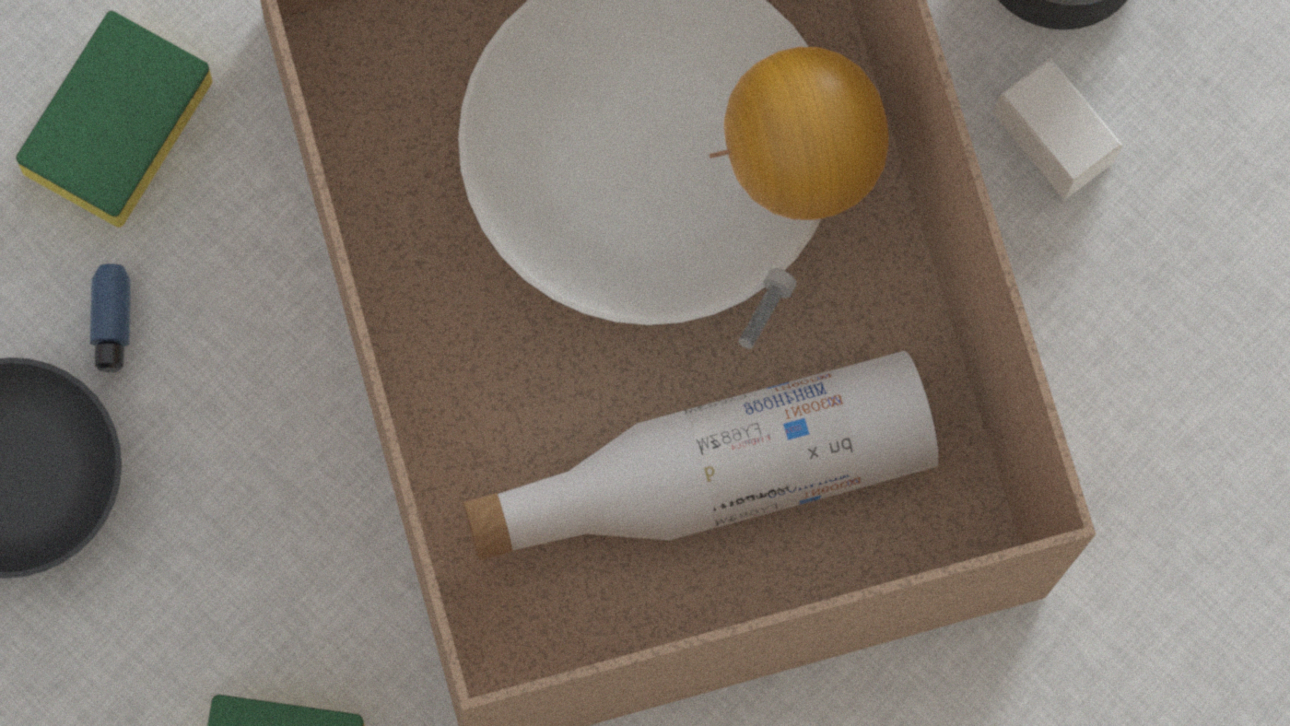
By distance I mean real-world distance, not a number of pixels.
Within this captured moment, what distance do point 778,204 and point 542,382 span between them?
16.8cm

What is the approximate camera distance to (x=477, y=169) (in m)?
1.858

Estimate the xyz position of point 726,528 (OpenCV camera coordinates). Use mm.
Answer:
(41, 83, 1865)

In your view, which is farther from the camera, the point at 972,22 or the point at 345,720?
the point at 972,22

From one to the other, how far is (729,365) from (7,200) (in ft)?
1.237

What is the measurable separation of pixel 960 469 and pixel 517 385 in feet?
0.747

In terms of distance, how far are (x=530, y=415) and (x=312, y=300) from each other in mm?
126

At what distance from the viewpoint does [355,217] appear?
189.6 centimetres

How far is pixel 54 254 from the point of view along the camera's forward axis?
1890 mm

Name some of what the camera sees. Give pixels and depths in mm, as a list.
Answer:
- sponge (114, 119): 1879 mm
- bottle (727, 462): 1812 mm

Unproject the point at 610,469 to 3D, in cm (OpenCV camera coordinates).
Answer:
(-1.7, 5.2, 181.7)

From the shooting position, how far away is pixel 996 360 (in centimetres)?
180.1

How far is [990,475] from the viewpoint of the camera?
187.6cm

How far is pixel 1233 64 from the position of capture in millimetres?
1934

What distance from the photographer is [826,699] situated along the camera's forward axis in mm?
1849

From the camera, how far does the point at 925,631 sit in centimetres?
185.9
